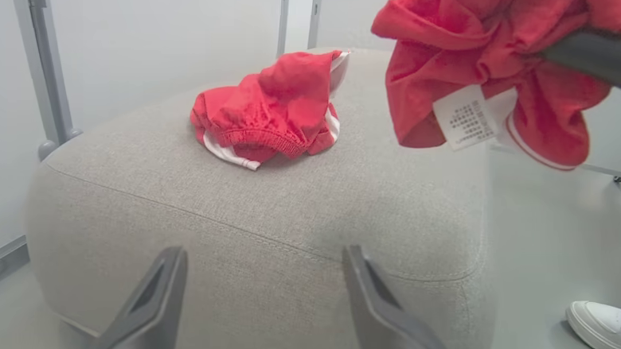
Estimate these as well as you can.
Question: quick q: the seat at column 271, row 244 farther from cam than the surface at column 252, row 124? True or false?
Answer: false

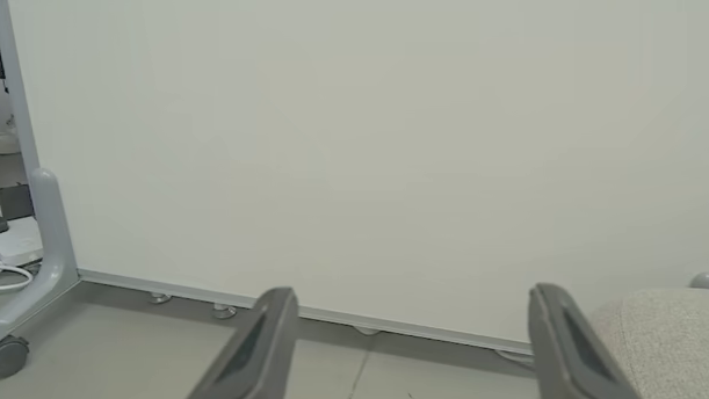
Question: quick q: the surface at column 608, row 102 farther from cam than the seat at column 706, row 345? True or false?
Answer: true

